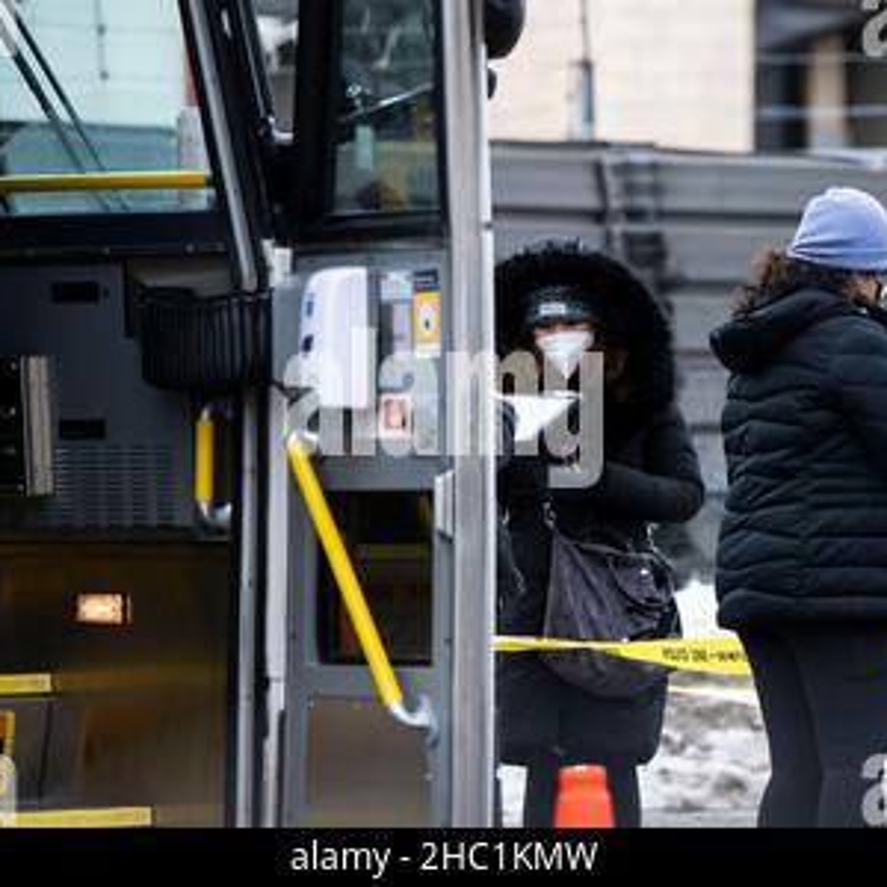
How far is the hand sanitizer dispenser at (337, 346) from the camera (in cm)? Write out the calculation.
Endpoints: (339, 266), (338, 408)
True span ≈ 27.3 cm
Apparent span = √((339 - 338)² + (408 - 266)²) = 142 px
Focal length ≈ 5260 px
Distance = focal length × true span / apparent span = 5260 × 27.3 / 142 = 1011.3 cm
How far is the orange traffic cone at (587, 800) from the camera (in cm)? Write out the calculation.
Endpoints: (584, 764), (584, 828)
True span ≈ 11.9 cm
Apparent span = 828 - 764 = 64 px
Distance = focal length × true span / apparent span = 5260 × 11.9 / 64 = 978.0 cm
